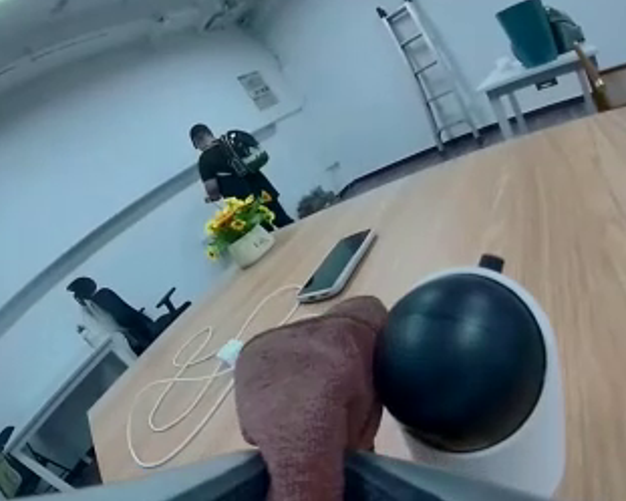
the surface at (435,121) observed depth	344.3cm.
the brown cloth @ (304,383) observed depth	9.2cm.
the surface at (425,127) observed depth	360.1cm.
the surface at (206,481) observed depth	6.7cm.
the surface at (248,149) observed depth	249.2cm.
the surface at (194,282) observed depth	291.2cm.
